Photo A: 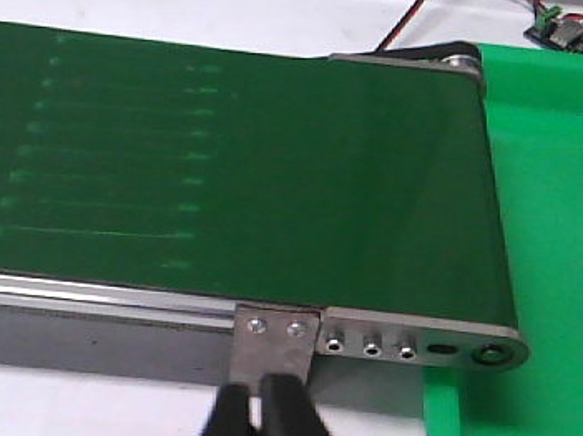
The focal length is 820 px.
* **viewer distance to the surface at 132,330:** 32.8 centimetres.
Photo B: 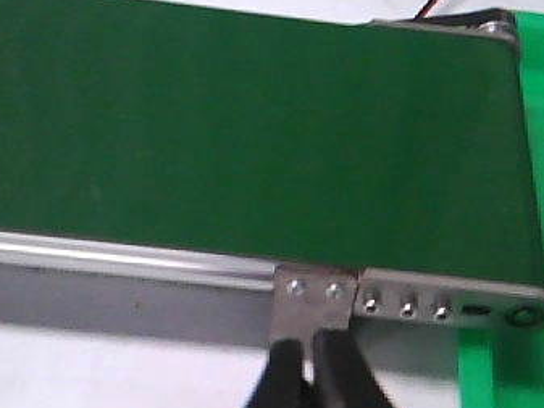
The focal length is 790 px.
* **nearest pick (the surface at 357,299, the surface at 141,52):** The surface at 357,299.
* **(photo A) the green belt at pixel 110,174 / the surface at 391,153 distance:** 12.4 centimetres.
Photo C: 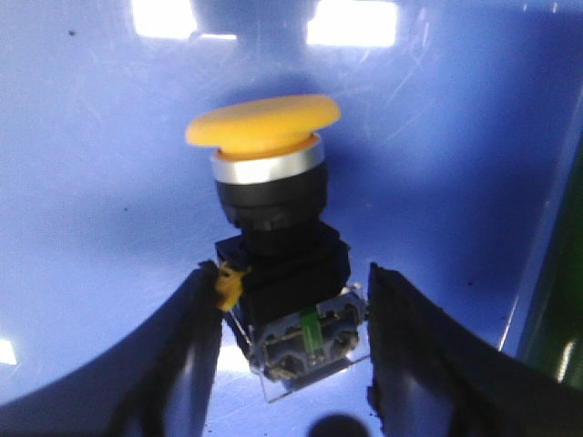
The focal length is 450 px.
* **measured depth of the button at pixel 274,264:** 11.7 centimetres.
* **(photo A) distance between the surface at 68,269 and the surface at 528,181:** 26.7 centimetres.
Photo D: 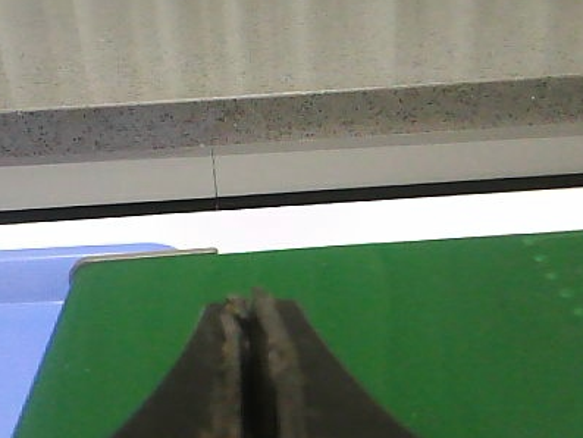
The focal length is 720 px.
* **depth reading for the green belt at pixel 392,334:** 32.1 centimetres.
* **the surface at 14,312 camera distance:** 45.8 centimetres.
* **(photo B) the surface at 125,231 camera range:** 31.4 centimetres.
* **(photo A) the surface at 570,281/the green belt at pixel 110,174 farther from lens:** The surface at 570,281.
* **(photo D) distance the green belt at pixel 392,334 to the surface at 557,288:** 8.6 centimetres.
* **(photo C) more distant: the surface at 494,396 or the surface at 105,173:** The surface at 105,173.
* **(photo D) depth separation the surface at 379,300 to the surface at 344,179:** 25.0 centimetres.
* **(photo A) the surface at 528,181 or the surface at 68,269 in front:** The surface at 68,269.
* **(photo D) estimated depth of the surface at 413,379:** 29.5 centimetres.
